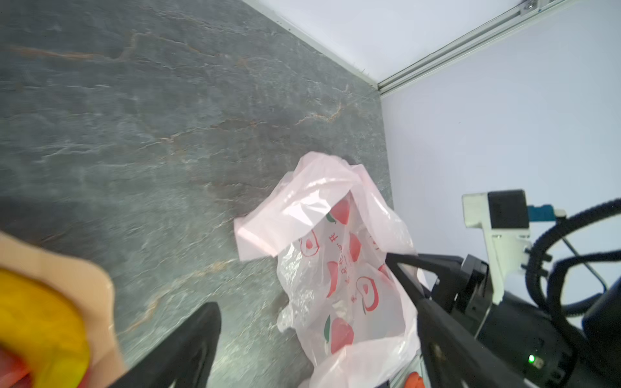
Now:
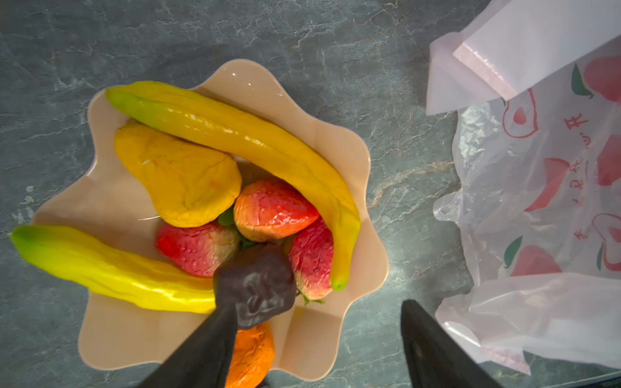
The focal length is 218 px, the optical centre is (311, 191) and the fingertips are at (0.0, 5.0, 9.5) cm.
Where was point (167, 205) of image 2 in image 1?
out of view
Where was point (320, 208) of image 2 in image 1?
[28, 359]
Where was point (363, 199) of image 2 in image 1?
[106, 329]
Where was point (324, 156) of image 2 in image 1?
[51, 286]
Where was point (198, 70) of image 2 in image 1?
out of view
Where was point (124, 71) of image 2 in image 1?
out of view
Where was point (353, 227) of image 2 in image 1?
[71, 373]
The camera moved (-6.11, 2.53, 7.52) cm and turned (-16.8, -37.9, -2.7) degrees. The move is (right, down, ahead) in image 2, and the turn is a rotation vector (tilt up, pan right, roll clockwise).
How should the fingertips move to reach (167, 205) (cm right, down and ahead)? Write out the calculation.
Same point in image 1: out of view, so can't triangulate
Estimated depth ≈ 15.0 cm
Right of the camera = (x − centre x) × depth / focal length = (167 − 311) × 15.0 / 218 = -9.9 cm
Down from the camera = (y − centre y) × depth / focal length = (205 − 191) × 15.0 / 218 = 1.0 cm
Offset = (right, down, depth) − fingertips = (-9.9, 1.0, 15.0) − (0.0, 5.0, 9.5) = (-9.9, -4.0, 5.5) cm
Between the fingers? no
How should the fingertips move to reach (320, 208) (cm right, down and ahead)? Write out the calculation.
Same point in image 1: (28, 359)
Lens distortion: small
Corrected for the turn = (28, 359) rotated by (16.8, 37.9, 2.7) degrees = (264, 230)
Parallax in x = 264 − 320 = -56 px
Pixels from centre = 264 − 311 = -47 px
Depth = (focal length × move right − pixels from centre × move ahead) / parallax = (218 × (-6.11) − (-47) × 7.52) / (-56) = (-1331.98 − (-353.44)) / (-56) = -978.54 / (-56) = 17.5 cm
Right of the camera = (x − centre x) × depth / focal length = (320 − 311) × 17.5 / 218 = 0.7 cm
Down from the camera = (y − centre y) × depth / focal length = (208 − 191) × 17.5 / 218 = 1.4 cm
Offset = (right, down, depth) − fingertips = (0.7, 1.4, 17.5) − (0.0, 5.0, 9.5) = (0.7, -3.6, 8.0) cm
Between the fingers? no
